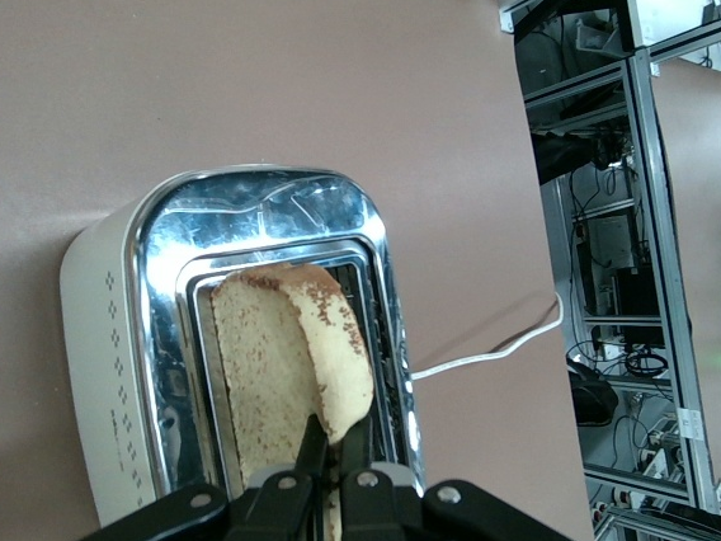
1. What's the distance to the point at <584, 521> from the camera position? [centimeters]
78.6cm
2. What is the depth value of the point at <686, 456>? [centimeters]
126.4cm
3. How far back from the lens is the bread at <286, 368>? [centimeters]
16.5cm
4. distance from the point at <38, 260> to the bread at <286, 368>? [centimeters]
25.9cm
